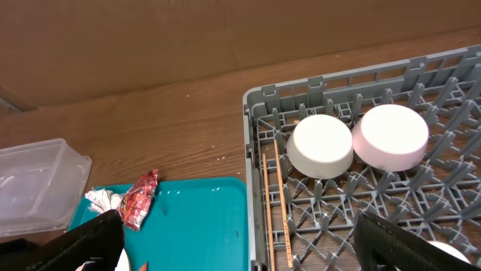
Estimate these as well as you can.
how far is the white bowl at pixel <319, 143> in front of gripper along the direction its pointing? 29.5 centimeters.
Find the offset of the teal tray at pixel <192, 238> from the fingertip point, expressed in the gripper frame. 9.0 centimeters left, 30.6 centimeters down, 27.2 centimeters forward.
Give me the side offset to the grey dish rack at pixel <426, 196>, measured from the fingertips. 30.7 centimeters right.
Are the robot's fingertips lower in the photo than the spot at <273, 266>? No.
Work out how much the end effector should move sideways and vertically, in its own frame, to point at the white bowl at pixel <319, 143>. 13.5 centimeters right, 11.2 centimeters down.
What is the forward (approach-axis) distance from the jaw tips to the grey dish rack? 24.8 centimeters.
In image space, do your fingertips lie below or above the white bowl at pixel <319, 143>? Below.
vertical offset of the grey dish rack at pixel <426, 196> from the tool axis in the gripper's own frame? 18.6 centimeters down.
